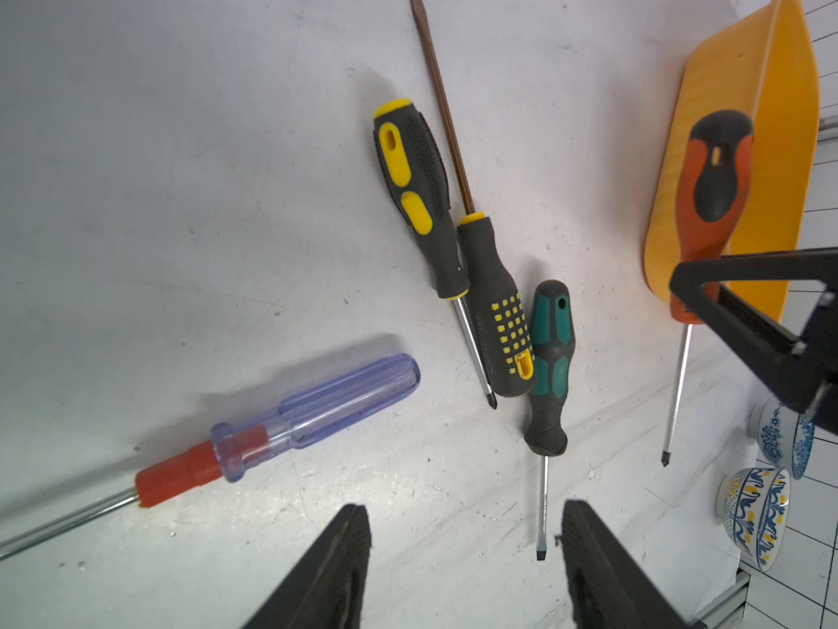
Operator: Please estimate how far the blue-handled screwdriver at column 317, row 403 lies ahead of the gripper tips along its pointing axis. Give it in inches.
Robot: Still 1.9 in.
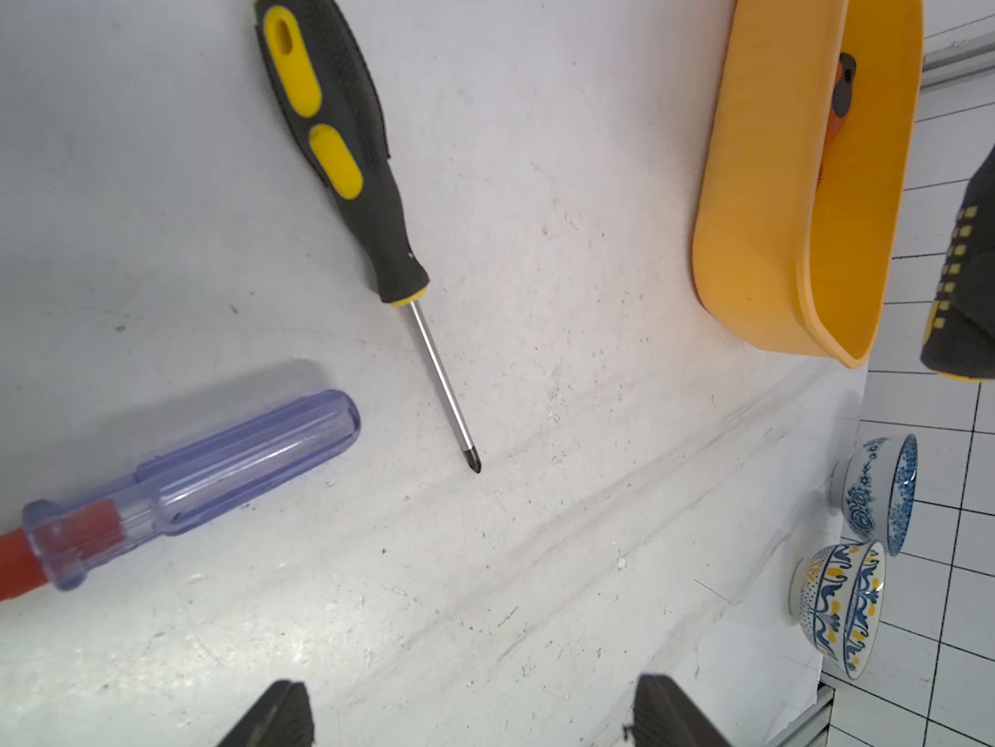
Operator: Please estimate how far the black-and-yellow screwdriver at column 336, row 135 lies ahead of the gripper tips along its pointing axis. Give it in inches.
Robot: Still 3.5 in.
